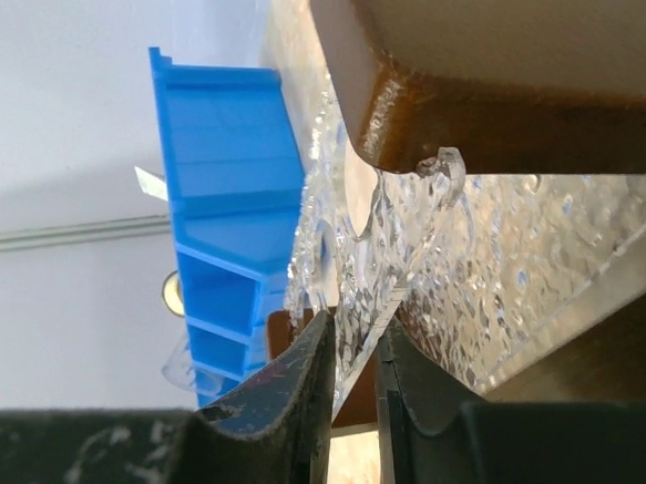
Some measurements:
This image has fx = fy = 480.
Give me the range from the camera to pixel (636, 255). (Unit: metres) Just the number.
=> 0.114
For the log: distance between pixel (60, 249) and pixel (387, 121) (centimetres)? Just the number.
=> 109.3
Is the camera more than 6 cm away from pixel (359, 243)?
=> yes
